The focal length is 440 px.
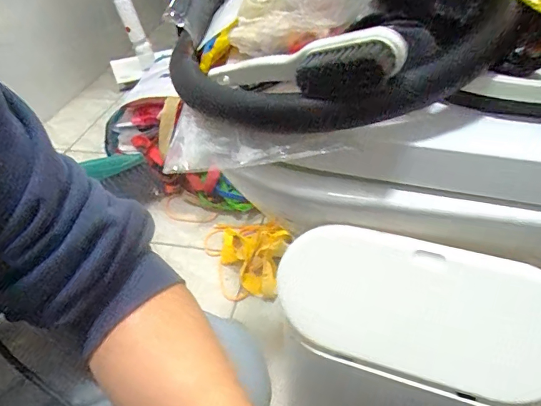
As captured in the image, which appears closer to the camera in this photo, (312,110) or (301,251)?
(312,110)

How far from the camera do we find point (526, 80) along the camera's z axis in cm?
37.2

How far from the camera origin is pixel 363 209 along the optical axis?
41.7cm

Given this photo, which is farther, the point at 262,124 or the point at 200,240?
the point at 200,240

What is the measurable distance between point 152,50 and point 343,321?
3.929ft

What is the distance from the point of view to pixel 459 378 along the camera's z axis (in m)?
0.405

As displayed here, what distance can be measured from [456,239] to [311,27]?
232 millimetres

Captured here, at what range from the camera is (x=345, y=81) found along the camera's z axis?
338 mm

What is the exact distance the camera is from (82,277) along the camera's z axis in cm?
29.8

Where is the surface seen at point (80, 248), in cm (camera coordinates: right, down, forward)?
(-12.7, 3.0, 29.1)

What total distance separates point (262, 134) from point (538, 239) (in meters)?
0.259

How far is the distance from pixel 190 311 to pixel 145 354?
4.4cm

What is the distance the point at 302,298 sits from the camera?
1.480ft

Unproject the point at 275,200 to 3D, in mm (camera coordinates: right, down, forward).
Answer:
(6, -3, 471)

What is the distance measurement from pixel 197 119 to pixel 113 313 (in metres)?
0.220

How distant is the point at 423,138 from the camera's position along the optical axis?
386 millimetres

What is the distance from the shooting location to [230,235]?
2.984 ft

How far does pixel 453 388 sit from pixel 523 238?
0.503 ft

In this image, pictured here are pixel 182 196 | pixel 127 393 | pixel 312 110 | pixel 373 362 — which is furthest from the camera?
pixel 182 196

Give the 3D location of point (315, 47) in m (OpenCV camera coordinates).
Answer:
(0.037, -0.128, 0.363)

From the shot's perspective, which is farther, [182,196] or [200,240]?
[182,196]

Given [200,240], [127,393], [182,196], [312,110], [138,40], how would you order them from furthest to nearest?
1. [138,40]
2. [182,196]
3. [200,240]
4. [312,110]
5. [127,393]

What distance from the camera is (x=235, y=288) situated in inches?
32.35
